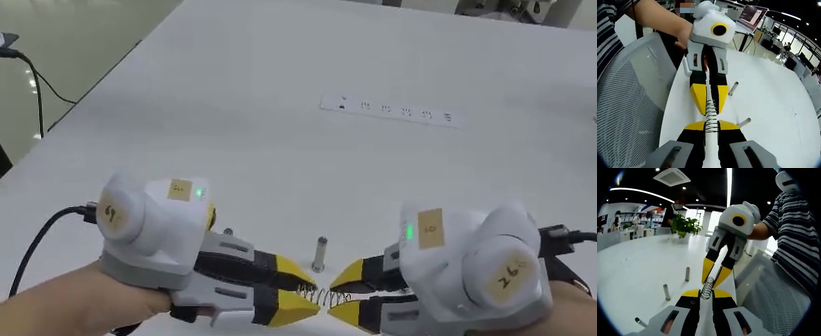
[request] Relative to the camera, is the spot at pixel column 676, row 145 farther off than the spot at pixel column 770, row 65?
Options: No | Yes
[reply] No
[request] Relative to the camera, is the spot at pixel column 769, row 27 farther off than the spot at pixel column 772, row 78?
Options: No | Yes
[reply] Yes
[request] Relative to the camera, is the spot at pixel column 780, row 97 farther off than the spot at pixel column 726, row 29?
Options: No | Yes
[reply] Yes
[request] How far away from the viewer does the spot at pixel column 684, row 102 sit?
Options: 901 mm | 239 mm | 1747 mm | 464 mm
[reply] 239 mm
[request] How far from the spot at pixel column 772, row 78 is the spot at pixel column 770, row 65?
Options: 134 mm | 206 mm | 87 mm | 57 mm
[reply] 206 mm
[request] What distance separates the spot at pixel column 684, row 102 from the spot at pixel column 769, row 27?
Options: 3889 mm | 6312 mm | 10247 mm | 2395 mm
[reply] 6312 mm
